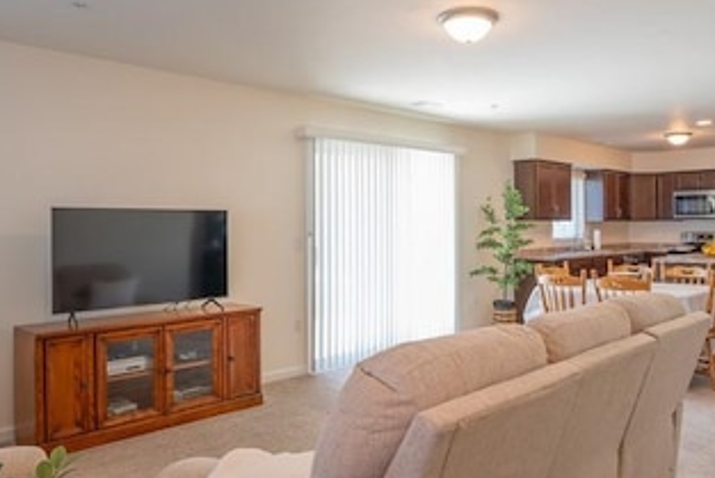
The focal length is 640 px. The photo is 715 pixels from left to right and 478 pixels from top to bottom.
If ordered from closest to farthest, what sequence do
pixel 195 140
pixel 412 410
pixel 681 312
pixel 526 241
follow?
pixel 412 410, pixel 681 312, pixel 195 140, pixel 526 241

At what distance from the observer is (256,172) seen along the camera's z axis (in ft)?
17.5

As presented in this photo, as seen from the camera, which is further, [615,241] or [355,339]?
[615,241]

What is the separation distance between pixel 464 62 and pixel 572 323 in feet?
9.41

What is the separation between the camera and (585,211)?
893cm

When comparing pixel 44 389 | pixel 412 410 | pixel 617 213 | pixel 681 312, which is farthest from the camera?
pixel 617 213

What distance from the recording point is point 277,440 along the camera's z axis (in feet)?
12.9

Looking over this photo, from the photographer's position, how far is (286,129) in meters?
5.51

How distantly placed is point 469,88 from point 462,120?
1.59m

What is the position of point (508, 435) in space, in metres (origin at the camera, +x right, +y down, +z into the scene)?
(0.36, 0.46, 1.47)

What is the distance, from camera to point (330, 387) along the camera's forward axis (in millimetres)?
5181

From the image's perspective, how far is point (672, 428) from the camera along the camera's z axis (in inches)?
109

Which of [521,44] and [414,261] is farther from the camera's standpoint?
[414,261]

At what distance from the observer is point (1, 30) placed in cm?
391

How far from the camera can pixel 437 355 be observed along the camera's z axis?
1.46m

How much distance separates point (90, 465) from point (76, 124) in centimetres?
215

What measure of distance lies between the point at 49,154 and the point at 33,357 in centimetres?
130

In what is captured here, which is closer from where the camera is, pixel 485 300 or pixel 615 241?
pixel 485 300

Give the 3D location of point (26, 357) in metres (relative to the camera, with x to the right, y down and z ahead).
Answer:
(-1.91, 0.70, 3.94)

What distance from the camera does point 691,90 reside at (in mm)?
5119

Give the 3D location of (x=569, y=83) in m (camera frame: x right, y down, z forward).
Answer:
(1.68, -1.22, 4.95)

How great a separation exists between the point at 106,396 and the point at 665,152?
27.5ft

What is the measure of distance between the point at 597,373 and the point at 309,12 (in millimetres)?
2483
